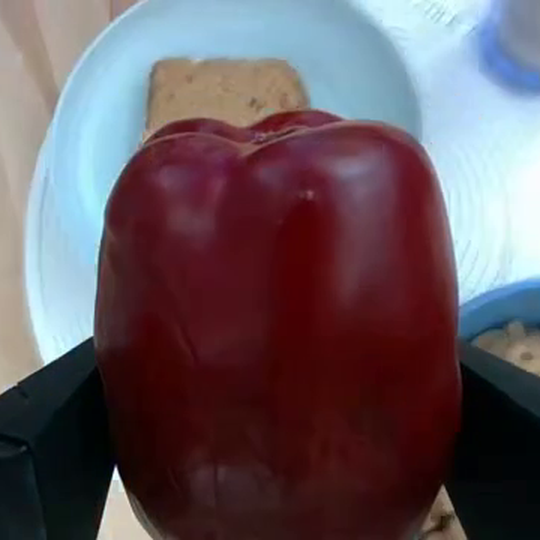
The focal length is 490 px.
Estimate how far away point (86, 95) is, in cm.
29.2
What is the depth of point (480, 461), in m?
0.082
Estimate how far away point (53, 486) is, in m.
0.067
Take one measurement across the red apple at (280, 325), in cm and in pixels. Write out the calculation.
Physical size: about 5.7 cm
Endpoints: (95, 325), (456, 325)
Size in the image = 456 - 95 = 361 px
